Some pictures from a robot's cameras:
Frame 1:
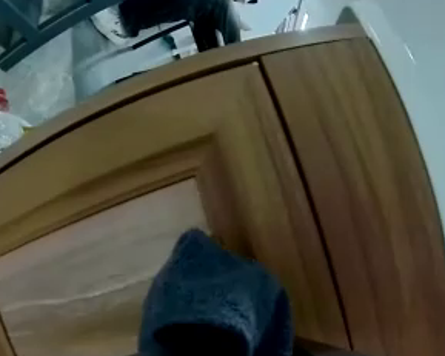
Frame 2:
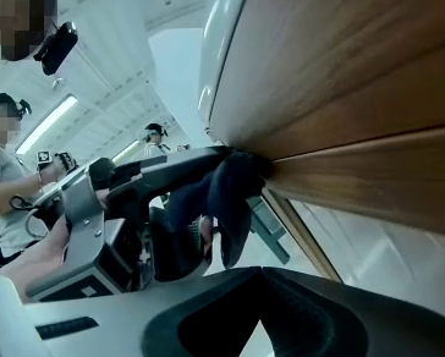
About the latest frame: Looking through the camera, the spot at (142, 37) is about 215.8 cm away.
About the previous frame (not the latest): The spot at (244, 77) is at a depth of 12.4 cm.
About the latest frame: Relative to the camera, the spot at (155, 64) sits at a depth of 310.9 cm.
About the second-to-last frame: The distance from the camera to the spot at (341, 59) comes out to 11.9 cm.
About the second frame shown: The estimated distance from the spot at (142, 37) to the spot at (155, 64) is 97.4 cm.
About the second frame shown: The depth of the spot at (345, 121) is 5.4 cm.
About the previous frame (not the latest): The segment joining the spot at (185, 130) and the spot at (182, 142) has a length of 0.7 cm.
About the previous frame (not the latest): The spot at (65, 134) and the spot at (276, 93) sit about 12.3 cm from each other.
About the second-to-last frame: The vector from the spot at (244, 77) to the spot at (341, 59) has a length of 5.6 cm.
